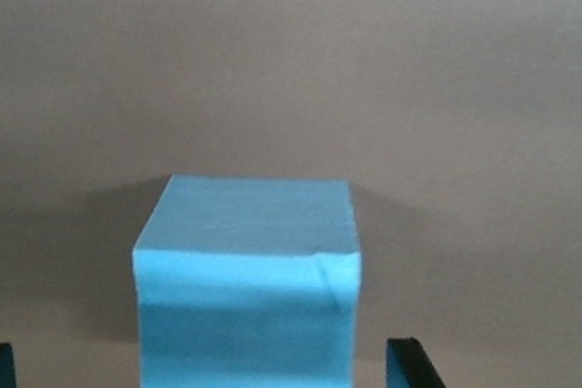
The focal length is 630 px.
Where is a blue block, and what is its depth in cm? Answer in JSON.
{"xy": [245, 261], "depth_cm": 15.7}
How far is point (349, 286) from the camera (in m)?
0.16
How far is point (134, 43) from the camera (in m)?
0.21
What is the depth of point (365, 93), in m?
0.21
